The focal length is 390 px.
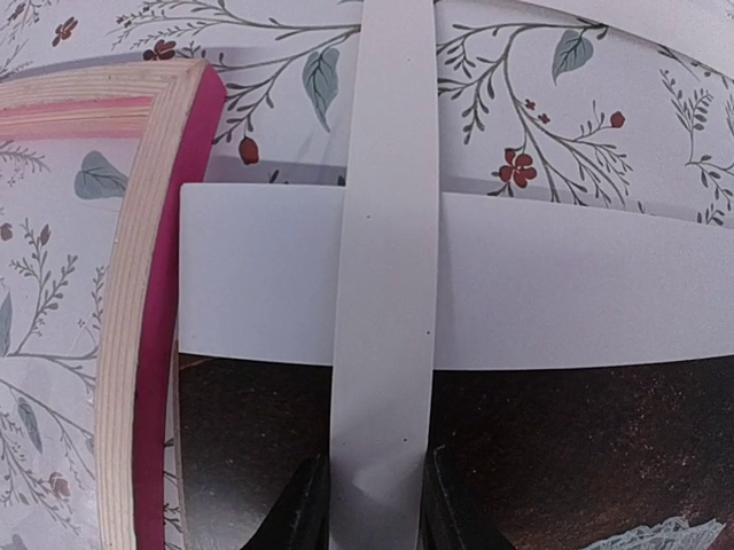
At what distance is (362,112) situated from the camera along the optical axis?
0.113 meters

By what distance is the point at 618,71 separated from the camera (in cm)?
12.0

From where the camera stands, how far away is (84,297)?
0.110 meters

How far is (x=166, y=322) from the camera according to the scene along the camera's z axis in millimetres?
102

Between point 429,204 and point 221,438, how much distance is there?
8.9 centimetres

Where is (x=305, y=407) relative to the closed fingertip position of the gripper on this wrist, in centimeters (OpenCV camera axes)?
(-1.9, -1.6, 0.7)

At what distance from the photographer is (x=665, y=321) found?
0.339 feet

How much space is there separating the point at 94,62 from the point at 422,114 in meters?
0.140

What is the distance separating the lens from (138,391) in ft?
0.299

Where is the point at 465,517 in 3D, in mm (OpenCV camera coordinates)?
(18, 46, 62)

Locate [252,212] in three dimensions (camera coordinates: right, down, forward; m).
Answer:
(-0.032, -0.016, 0.103)

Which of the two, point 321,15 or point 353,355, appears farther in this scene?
point 321,15

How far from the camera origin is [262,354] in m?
0.101

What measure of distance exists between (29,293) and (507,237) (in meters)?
0.170

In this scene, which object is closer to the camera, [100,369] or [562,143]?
[100,369]

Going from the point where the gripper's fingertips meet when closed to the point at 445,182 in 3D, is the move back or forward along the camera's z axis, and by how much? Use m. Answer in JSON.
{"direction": "forward", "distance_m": 0.020}

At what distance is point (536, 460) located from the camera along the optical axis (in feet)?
0.328

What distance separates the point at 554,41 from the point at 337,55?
83mm

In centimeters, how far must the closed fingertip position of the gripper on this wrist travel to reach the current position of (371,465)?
0.4

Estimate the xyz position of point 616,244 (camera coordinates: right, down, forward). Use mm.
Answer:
(78, -9, 107)

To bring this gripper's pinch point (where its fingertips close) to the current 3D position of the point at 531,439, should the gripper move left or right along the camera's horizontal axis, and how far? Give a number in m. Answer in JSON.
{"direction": "right", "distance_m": 0.046}

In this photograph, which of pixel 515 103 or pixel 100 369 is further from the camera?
pixel 515 103

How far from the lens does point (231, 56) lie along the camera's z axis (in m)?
0.120

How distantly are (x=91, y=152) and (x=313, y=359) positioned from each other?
4.43 inches

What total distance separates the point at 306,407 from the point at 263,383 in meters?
0.014
